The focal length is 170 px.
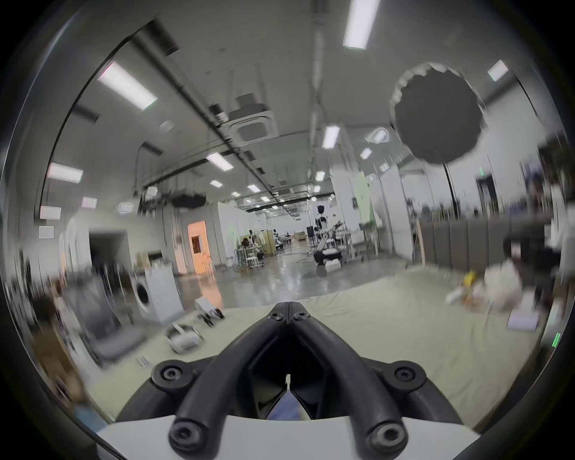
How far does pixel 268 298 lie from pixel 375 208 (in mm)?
3329

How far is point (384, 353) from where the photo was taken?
1.395 ft

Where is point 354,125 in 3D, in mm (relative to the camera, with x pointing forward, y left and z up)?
(6065, -2878, 4538)

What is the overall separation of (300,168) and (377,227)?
5.918 meters

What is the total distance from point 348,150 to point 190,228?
298.69 inches

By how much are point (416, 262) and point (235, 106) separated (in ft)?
20.634

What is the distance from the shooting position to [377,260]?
329.5cm

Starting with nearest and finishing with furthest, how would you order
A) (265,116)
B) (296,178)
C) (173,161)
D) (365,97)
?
1. (265,116)
2. (365,97)
3. (173,161)
4. (296,178)

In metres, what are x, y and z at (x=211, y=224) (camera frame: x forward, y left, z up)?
(6.896, 3.317, 0.243)

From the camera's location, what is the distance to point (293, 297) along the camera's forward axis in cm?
255.4

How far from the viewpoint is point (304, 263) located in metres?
5.079

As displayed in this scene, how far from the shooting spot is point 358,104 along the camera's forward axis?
4672mm

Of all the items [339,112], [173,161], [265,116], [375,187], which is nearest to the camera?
[265,116]

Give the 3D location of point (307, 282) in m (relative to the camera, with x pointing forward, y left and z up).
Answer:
(3.200, -0.384, -1.014)

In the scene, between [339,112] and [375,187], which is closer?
[375,187]

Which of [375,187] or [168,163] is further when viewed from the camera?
[168,163]

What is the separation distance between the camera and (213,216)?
689.7 centimetres

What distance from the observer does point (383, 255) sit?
363.6 centimetres

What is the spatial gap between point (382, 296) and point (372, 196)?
3.801 meters

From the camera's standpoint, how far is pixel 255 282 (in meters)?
4.074

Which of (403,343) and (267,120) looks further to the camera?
(267,120)

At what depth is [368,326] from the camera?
62.6cm

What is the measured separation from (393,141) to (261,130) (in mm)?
7067
